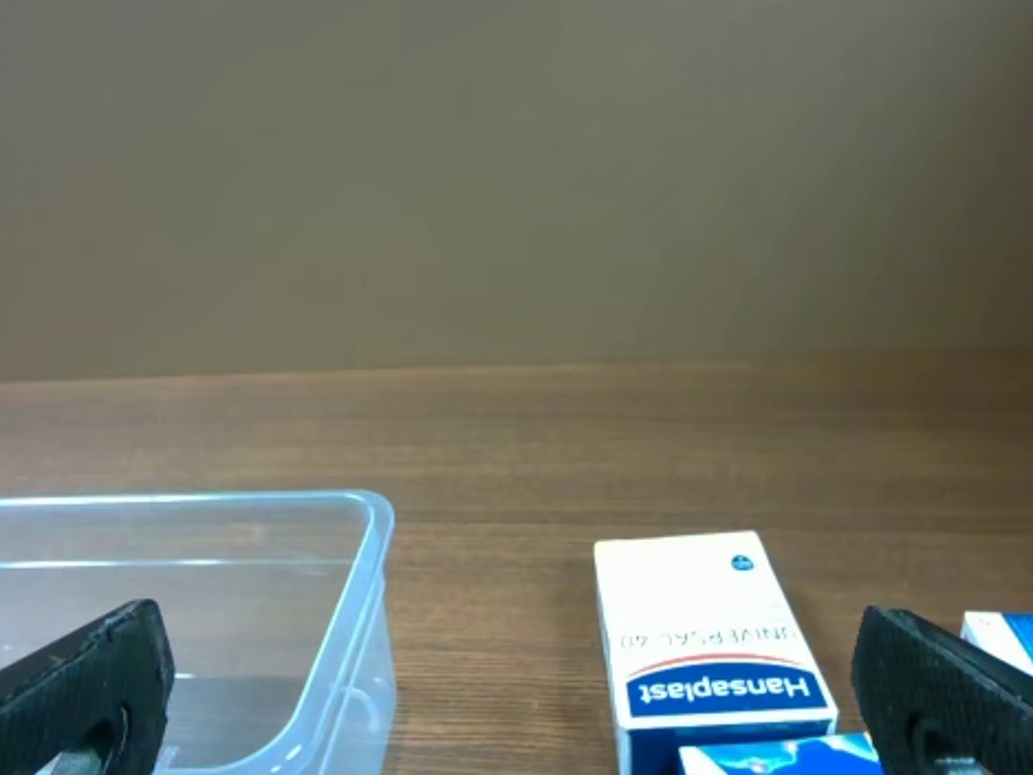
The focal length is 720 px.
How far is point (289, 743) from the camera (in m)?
0.19
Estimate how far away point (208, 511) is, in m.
0.29
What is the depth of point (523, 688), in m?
0.32
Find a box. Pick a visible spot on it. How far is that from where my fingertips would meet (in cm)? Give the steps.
Where the fingertips would meet: pixel (529, 638), depth ≈ 9.5 cm
Box: pixel (710, 666), depth ≈ 27.9 cm
Forward = object depth - fingertip depth = 27.9 - 9.5 = 18.4 cm
Right of the fingertips ≈ 7.1 cm
Down from the fingertips ≈ 7.9 cm
Total distance = √(forward² + right² + down²) = √(18.4² + 7.1² + 7.9²) = 21.2 cm
